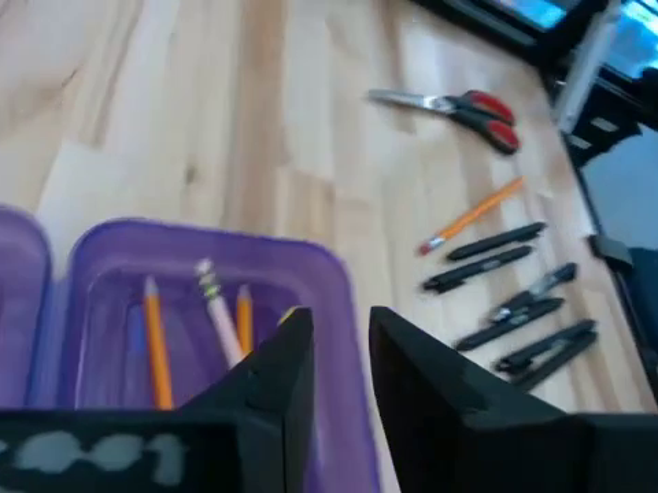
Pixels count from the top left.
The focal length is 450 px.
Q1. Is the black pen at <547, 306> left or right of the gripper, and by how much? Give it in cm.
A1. 19.1cm to the right.

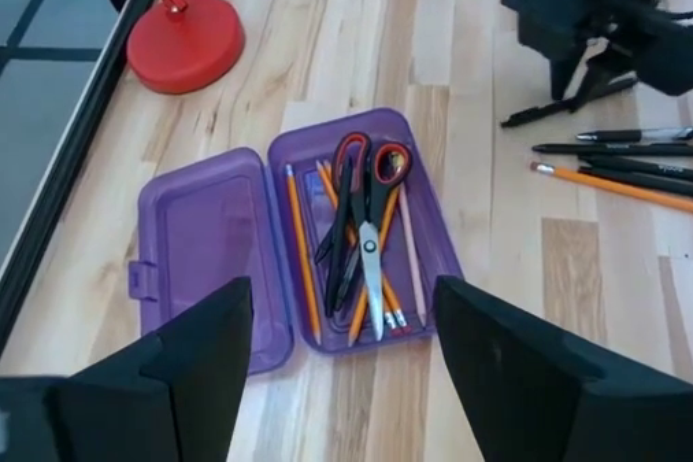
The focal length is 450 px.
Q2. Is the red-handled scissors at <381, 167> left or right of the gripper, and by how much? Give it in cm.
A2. 5.9cm to the right.

